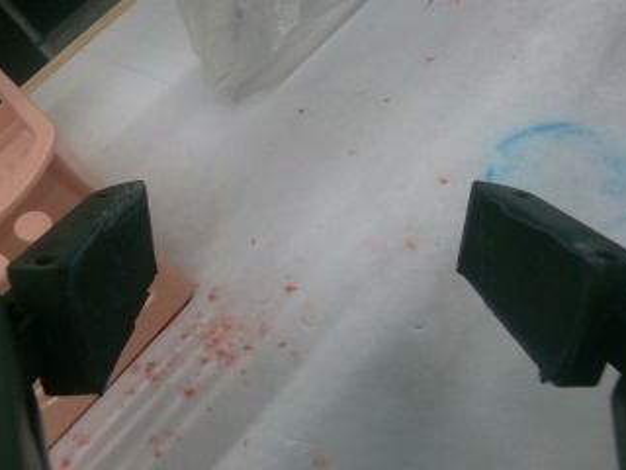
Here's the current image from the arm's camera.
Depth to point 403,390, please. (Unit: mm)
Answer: 123 mm
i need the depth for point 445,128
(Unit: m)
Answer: 0.172 m
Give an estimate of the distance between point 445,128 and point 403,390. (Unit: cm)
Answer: 10.3 cm
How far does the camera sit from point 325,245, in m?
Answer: 0.159 m
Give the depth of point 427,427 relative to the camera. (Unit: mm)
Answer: 116 mm
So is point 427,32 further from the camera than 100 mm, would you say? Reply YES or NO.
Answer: YES
